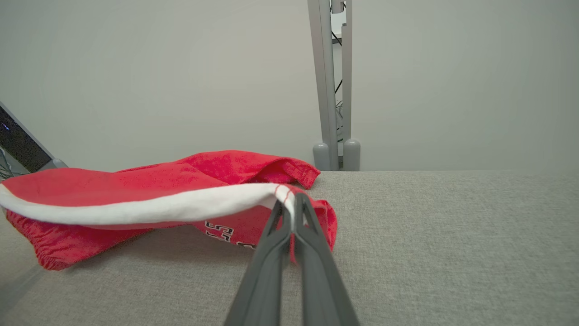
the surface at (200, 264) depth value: 186 millimeters
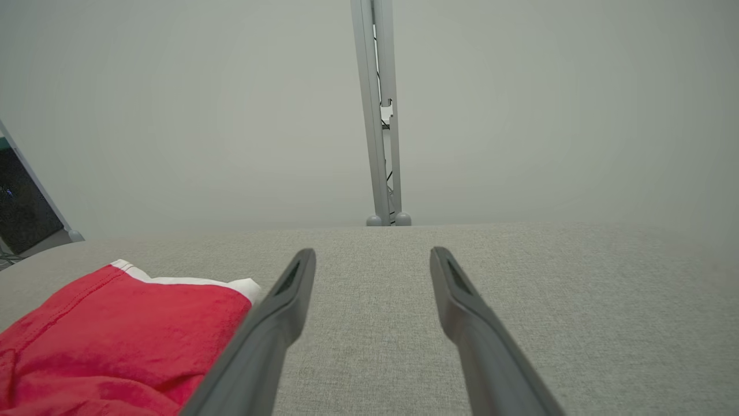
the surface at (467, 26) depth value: 503 millimeters
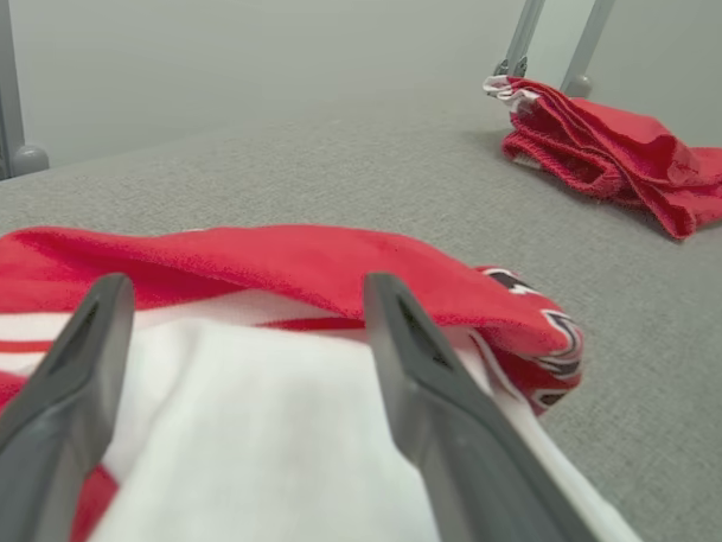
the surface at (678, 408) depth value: 268 millimeters
